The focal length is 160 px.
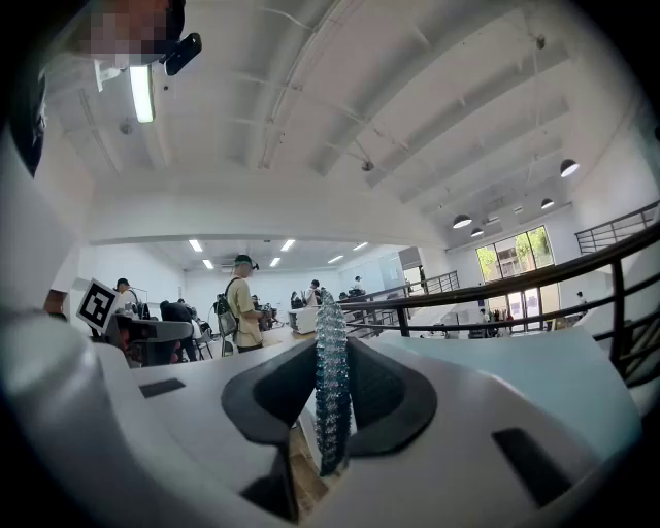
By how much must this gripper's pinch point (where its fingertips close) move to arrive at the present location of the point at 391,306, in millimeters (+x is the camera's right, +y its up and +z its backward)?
(503, -312, -1121)

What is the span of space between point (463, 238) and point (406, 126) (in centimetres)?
516.8

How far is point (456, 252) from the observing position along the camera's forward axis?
5.519 m

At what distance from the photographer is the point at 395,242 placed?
4125 millimetres

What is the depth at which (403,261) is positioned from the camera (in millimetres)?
5547

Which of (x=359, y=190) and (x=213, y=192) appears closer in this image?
(x=213, y=192)

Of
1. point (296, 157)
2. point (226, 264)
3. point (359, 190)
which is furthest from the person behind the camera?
point (226, 264)

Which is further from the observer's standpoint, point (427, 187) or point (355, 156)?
point (427, 187)

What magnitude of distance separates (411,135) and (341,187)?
185.4 cm

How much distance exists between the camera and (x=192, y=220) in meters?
1.726

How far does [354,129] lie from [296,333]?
10.603ft

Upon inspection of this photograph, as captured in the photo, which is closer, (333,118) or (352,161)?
(333,118)

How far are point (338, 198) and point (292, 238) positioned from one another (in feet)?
4.623

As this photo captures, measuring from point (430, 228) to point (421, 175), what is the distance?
251.5cm

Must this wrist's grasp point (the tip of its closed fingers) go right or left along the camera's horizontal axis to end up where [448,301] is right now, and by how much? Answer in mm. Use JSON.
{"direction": "right", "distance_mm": 754}

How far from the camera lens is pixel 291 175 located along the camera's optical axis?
107.78 inches

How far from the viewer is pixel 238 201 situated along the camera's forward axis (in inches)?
83.99

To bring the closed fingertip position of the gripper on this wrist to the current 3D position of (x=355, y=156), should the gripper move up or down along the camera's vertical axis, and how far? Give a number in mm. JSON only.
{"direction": "up", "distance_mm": 1668}

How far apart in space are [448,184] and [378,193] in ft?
6.904

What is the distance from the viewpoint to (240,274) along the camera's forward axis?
1.628m

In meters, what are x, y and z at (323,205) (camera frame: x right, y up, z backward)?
(-0.167, 1.129, -2.955)

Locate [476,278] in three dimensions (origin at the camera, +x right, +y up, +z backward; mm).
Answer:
(5704, -625, -4804)

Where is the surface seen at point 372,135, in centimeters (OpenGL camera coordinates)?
(75.2, 234.4, -234.5)

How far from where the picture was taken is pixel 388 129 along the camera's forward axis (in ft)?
7.354

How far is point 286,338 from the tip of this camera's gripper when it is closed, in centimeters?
176.3

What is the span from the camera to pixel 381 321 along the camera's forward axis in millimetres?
3252

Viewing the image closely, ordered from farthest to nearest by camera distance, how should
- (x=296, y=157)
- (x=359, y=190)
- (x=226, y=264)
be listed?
(x=226, y=264), (x=359, y=190), (x=296, y=157)
